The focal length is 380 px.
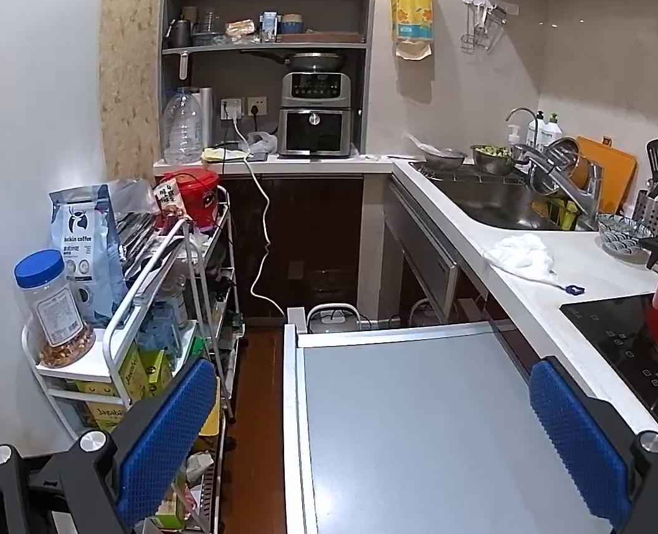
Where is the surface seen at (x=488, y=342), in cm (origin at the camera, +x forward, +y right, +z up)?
(61.8, 27.5, -13.4)

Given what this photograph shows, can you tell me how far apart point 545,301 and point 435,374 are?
0.674 feet

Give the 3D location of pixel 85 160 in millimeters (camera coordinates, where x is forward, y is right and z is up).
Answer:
(699, -546, 227)

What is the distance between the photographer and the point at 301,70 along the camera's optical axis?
1.235 metres

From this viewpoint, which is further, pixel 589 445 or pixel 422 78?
pixel 422 78

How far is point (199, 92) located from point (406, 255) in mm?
995

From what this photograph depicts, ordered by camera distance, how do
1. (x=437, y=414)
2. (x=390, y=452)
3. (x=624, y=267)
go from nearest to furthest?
(x=390, y=452)
(x=437, y=414)
(x=624, y=267)

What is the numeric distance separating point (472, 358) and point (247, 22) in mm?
1294

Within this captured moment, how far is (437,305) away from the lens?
913mm

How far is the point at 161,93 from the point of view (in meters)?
1.206

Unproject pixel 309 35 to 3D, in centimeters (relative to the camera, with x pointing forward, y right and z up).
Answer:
(120.1, -9.1, 83.3)

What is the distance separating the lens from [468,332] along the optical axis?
2.112ft

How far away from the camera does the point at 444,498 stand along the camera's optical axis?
370mm

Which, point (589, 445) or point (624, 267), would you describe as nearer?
point (589, 445)

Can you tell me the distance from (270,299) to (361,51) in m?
1.073

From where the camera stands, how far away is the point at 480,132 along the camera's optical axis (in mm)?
1350

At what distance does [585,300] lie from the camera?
51.4 cm

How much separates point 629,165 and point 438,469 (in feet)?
3.316

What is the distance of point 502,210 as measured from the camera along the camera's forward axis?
1378mm

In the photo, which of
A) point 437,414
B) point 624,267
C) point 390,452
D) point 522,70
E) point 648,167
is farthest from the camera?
point 522,70

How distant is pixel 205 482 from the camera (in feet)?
2.869

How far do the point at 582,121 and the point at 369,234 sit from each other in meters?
0.943

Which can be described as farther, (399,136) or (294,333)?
(399,136)
